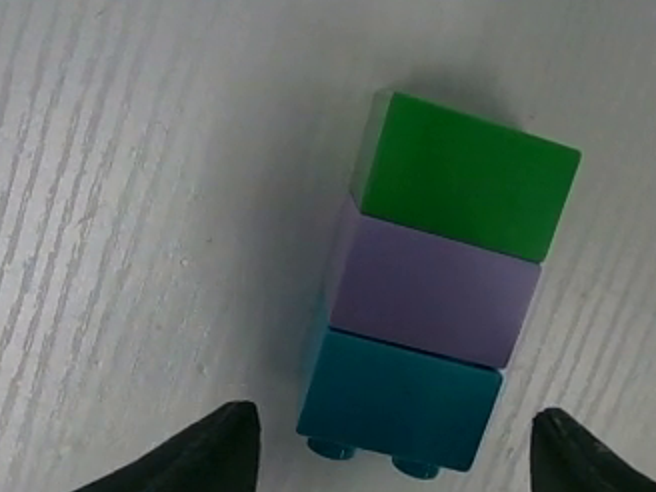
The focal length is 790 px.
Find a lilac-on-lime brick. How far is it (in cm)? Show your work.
Position in the image: (407, 287)
Edge pixels: (406, 344), (443, 238)
Size in pixels = √((443 − 406)² + (344 − 238)²) = 112 px
Physical size ≈ 1.8 cm
Depth = focal length × physical size ÷ size in pixels = 790 × 1.8 ÷ 112 = 12.7 cm
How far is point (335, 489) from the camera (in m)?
0.168
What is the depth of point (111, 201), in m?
0.144
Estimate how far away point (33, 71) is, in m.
0.135
